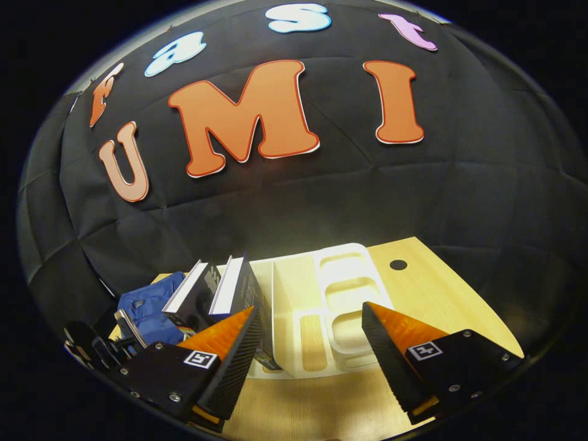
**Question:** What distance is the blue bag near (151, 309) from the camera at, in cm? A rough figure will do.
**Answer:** about 38 cm

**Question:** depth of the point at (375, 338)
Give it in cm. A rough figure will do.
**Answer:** about 10 cm

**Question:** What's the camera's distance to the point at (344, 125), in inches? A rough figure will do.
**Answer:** about 17 in

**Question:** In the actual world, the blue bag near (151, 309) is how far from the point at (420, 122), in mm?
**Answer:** about 971 mm

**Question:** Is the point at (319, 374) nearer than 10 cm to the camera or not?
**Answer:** no

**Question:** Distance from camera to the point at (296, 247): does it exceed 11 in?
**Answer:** yes

